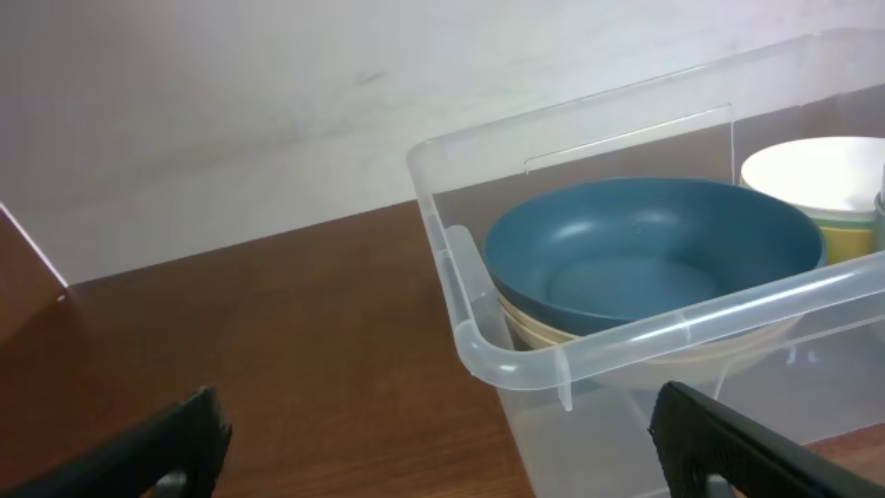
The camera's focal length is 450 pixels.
Question: Before grasping the bowl at (618,249), should you move the gripper right?
Answer: yes

Question: How much more forward travel do the fingers need to be level with the bowl at (618,249)? Roughly is fine.
Answer: 26cm

